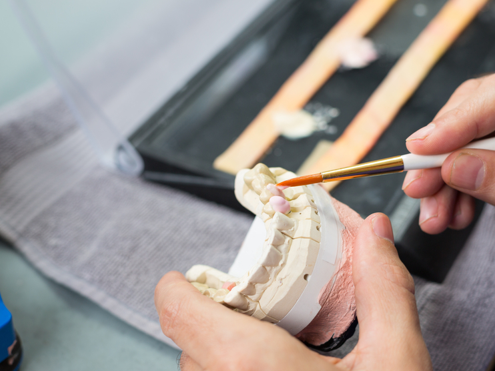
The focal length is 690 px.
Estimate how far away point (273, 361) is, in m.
0.222
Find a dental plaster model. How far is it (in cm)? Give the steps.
Location: (291, 259)
Endpoints: (272, 169), (309, 343)
Size in pixels = √((309 - 272)² + (343 - 169)²) = 178 px
True size ≈ 6.9 cm
Depth = focal length × true size / size in pixels = 690 × 6.9 / 178 = 26.7 cm
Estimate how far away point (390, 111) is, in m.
0.382
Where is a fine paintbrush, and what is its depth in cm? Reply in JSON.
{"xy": [493, 143], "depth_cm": 29.5}
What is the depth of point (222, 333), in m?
0.233
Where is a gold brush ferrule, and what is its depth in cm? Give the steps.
Location: (365, 169)
Endpoints: (323, 177), (403, 163)
Size in pixels = √((403 - 323)² + (177 - 163)²) = 81 px
True size ≈ 3.3 cm
Depth = focal length × true size / size in pixels = 690 × 3.3 / 81 = 28.1 cm
